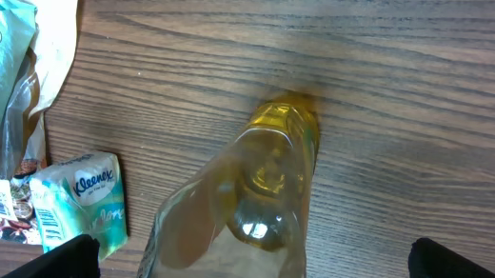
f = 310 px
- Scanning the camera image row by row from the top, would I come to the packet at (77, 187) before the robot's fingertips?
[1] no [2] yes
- 2
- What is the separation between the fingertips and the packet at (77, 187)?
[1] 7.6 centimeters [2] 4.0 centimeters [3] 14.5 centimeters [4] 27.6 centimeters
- 3
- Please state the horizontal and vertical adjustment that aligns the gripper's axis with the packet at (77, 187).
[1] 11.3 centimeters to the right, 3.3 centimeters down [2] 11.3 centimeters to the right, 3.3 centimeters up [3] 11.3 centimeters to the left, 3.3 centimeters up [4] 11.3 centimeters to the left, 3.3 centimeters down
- 4
